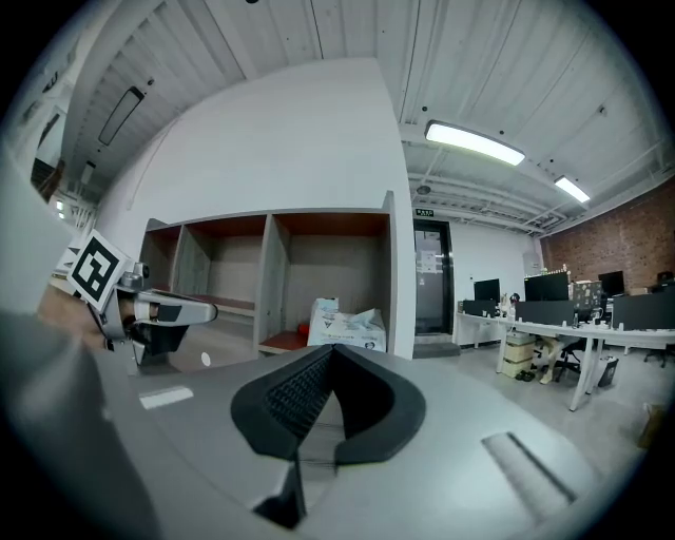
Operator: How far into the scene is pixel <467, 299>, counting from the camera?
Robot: about 2660 millimetres
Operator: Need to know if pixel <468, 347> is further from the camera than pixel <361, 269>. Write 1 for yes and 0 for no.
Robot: 1
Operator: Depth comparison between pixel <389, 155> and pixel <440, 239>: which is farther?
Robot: pixel <440, 239>
